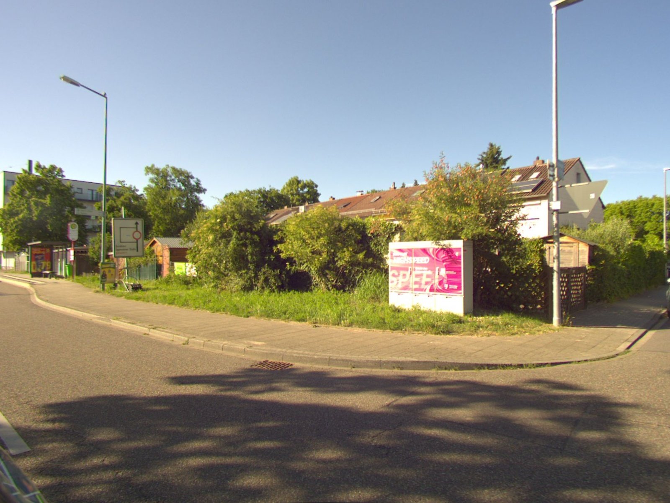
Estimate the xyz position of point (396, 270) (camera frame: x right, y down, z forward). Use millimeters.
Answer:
(1538, 478, 10461)

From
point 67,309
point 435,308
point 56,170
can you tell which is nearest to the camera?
point 435,308

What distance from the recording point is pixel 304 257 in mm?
13569

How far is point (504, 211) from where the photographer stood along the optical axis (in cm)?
948

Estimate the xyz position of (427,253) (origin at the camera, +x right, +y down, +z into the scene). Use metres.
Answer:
(2.19, 0.04, 9.89)

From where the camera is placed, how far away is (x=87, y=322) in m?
10.3

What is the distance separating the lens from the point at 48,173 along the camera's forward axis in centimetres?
4401

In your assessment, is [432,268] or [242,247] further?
[242,247]

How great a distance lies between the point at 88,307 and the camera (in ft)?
40.8

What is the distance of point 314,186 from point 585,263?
62.6 metres

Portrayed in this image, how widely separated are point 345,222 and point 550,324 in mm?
6590

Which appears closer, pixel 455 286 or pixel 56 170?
pixel 455 286

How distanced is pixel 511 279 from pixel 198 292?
35.5ft

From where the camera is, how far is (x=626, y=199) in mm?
44892

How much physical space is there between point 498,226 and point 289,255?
6.89m

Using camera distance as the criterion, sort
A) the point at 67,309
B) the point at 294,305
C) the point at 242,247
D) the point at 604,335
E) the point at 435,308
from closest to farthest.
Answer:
the point at 604,335
the point at 435,308
the point at 294,305
the point at 67,309
the point at 242,247

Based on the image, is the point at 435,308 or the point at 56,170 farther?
the point at 56,170

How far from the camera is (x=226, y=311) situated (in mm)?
10981

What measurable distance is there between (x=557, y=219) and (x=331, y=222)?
6.24 metres

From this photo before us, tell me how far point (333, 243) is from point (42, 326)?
7.96 metres

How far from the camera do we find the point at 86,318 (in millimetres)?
10932

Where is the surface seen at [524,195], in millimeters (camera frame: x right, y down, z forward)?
(4298, -1237, 9521)

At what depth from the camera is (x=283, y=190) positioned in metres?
70.6
